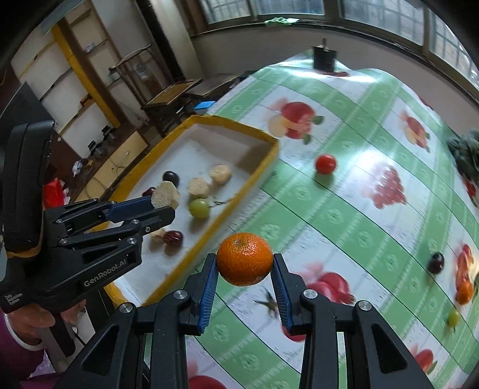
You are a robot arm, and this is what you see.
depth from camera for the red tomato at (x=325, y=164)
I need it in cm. 22.2 cm from the camera.
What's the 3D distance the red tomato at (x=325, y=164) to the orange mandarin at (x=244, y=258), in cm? Straight line: 18.5 cm.
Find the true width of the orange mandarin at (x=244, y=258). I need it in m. About 0.035 m across.
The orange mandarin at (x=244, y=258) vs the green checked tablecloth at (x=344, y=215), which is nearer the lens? The orange mandarin is closest.
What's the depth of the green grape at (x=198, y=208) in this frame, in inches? It's roughly 9.0 in from the lens.
